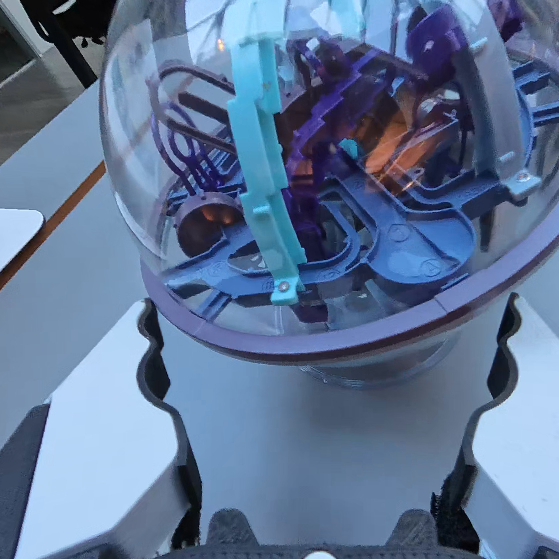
Operator: Work out how far point (391, 140) is from the camera's viewpoint.
Robot: 0.089 m
Operator: How much is the distance from point (254, 242) to point (391, 140)?
Robot: 0.042 m
Operator: Estimate how far from the lens point (481, 123) is.
Robot: 0.084 m
Operator: Camera-to-point (400, 482) range?
Robot: 0.146 m
